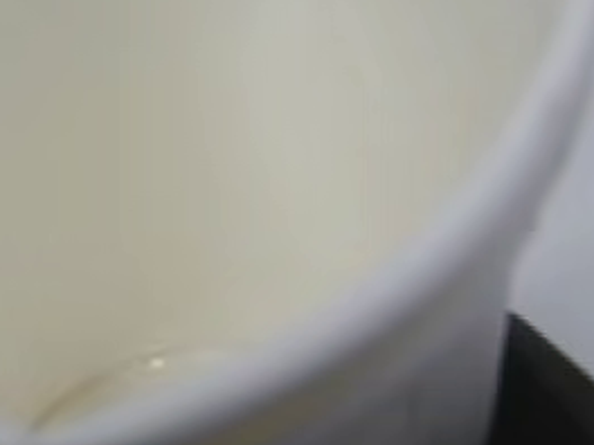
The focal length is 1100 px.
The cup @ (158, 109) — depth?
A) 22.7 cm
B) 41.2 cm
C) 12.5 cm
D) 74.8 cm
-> C
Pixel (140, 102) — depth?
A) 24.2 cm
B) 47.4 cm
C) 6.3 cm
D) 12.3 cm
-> D
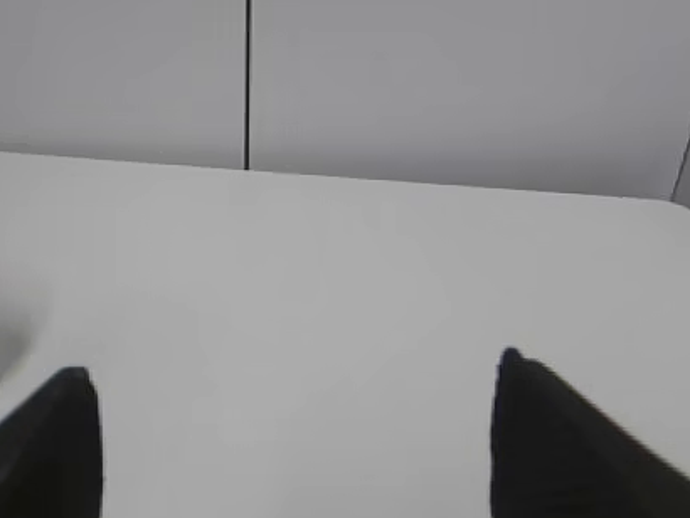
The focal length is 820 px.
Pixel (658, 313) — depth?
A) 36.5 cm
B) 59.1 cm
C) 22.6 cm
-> B
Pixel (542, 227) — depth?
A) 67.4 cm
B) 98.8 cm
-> A
